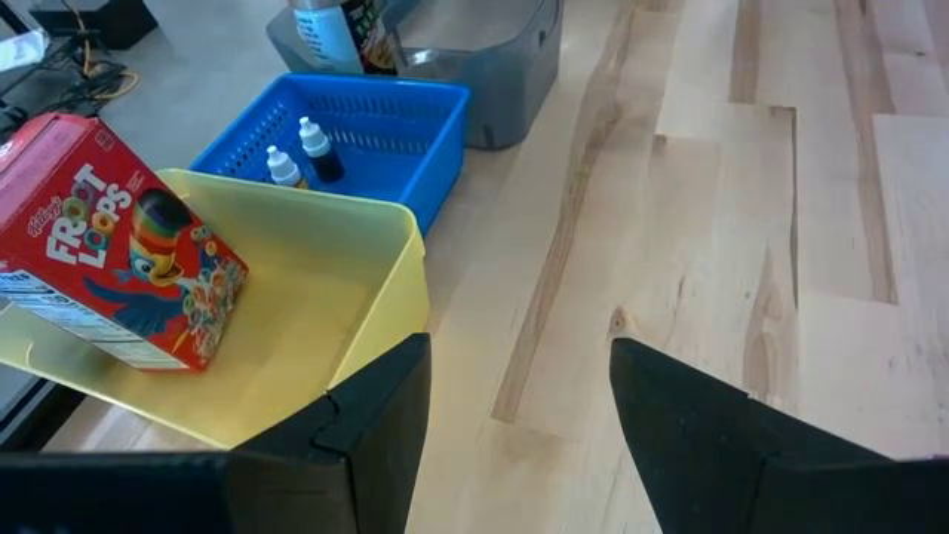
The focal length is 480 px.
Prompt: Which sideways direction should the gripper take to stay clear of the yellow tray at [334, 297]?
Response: right

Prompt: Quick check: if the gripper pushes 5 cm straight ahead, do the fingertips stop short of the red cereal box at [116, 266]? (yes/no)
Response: yes

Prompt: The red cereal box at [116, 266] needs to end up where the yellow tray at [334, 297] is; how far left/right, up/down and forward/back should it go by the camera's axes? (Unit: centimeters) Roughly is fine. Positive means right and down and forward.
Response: [+8, +2, +7]

